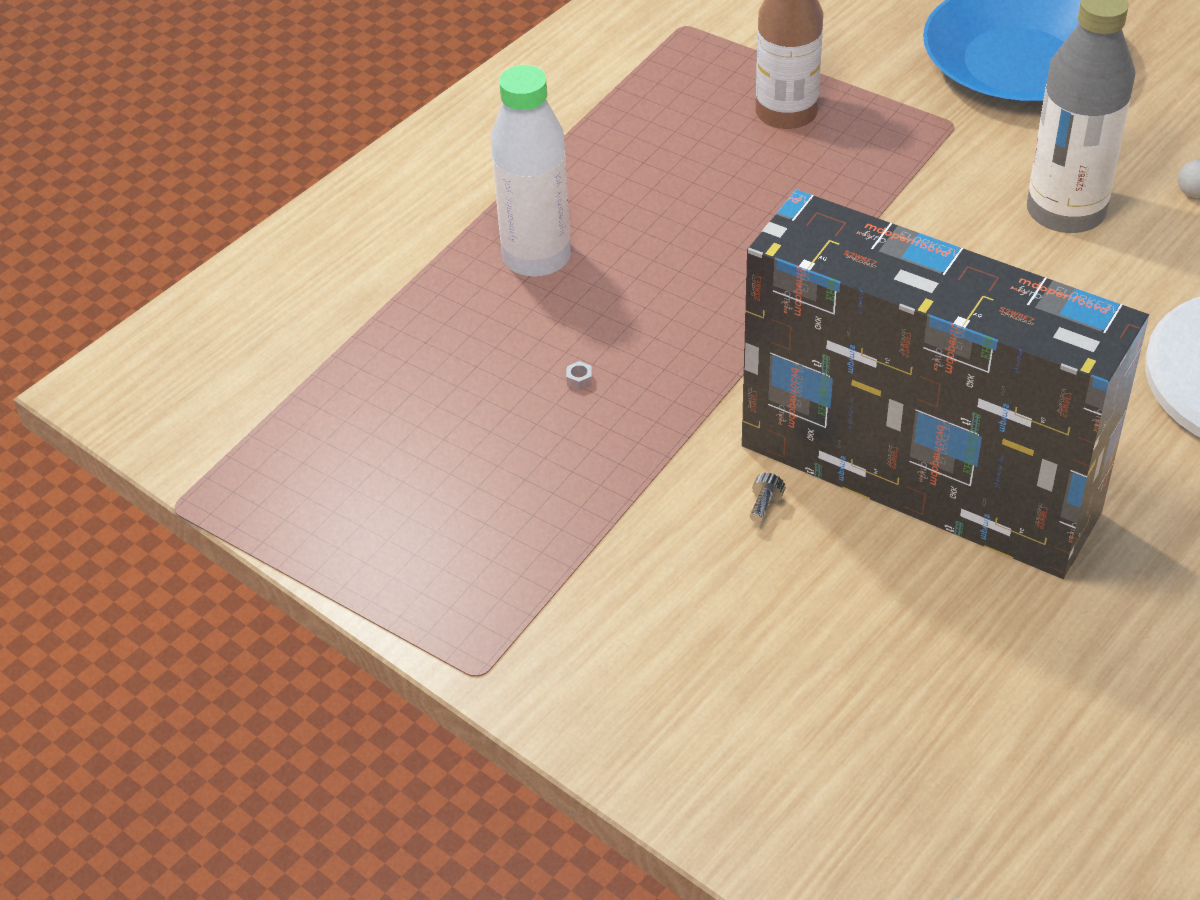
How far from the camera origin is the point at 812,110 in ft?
4.669

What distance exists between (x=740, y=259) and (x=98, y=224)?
1.724m

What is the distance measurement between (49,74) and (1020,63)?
79.91 inches

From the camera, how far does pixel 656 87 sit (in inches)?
57.64

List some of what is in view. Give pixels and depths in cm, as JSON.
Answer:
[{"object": "bottle", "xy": [1082, 121], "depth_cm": 127.0}, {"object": "box", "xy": [935, 379], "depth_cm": 108.3}]

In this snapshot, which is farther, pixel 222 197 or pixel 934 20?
pixel 222 197

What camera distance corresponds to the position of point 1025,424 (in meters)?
1.068

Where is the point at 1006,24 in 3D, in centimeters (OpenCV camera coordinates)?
(31.2, -32.7, 149.6)

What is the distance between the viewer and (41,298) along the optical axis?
272.9 centimetres

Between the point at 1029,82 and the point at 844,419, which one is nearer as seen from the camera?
the point at 844,419

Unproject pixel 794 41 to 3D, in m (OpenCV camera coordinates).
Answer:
(0.137, -0.287, 1.368)

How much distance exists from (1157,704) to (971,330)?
235mm

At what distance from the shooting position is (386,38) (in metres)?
3.115

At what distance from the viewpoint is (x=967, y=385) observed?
3.518ft

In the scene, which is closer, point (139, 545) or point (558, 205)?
point (558, 205)

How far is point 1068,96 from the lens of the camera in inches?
49.70

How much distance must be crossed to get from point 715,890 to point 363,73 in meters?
2.246

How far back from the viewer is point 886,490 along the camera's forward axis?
116.9 cm
